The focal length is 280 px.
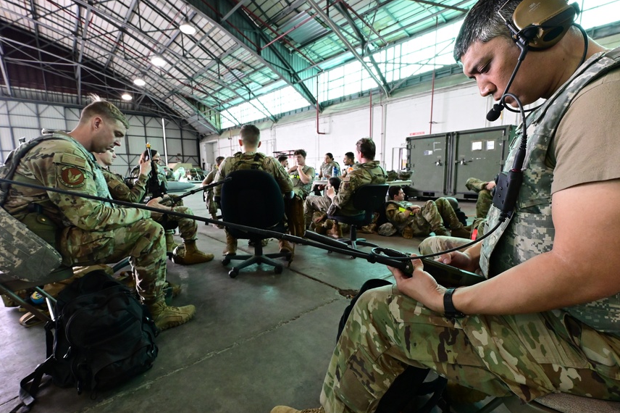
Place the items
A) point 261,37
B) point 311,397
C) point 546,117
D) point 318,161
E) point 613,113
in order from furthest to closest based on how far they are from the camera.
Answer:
point 318,161 > point 261,37 > point 311,397 > point 546,117 > point 613,113

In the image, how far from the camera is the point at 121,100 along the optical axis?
18.3 metres

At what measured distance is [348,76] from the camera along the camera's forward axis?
36.7 feet

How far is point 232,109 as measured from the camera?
1730 cm

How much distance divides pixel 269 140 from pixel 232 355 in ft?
48.6

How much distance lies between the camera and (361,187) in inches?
119

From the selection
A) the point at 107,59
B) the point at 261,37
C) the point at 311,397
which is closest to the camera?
the point at 311,397

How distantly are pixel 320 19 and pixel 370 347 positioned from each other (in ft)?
33.5

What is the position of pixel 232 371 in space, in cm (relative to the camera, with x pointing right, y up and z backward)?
(-40, -84, -141)

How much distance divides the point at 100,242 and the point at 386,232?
3574 mm

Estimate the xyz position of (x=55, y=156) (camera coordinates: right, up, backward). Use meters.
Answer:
(-1.33, 0.26, -1.47)

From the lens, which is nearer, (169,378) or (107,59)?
(169,378)

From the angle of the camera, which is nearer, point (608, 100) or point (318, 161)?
point (608, 100)

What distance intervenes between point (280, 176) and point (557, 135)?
2.45 m

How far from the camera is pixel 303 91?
12396mm

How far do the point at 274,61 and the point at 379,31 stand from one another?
14.1 feet

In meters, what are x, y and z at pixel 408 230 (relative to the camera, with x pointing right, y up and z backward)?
(1.43, -0.35, -4.06)

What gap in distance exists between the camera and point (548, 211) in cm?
63

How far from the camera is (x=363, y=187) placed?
9.92 feet

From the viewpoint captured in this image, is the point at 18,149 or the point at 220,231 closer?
the point at 18,149

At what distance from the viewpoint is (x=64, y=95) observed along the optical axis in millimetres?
16910

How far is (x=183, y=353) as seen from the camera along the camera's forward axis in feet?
5.06

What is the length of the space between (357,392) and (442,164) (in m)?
7.67
